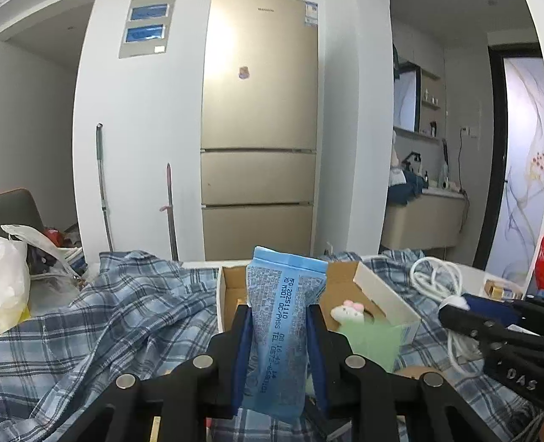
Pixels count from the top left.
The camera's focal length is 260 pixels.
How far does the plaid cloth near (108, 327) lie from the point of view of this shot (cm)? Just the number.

23.6

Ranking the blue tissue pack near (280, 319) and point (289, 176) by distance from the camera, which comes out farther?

point (289, 176)

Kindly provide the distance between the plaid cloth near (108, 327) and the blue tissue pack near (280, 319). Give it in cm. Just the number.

24.0

